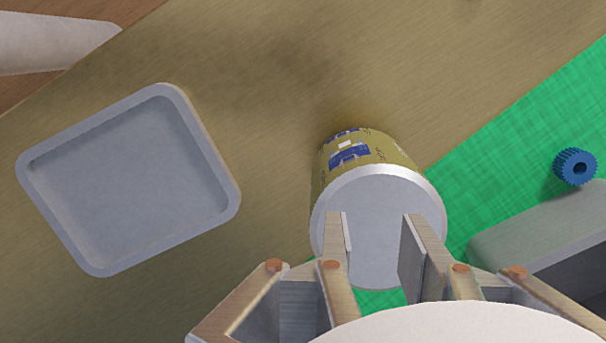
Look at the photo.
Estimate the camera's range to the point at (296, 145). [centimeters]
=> Close to 34.0cm.
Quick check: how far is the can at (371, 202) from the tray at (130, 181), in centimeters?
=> Approximately 20.3cm.
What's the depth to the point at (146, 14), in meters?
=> That's 0.319m.
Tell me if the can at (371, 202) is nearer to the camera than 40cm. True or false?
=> True.
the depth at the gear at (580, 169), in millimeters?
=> I'd say 328mm.
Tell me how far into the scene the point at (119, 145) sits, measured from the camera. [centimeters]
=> 34.1cm.
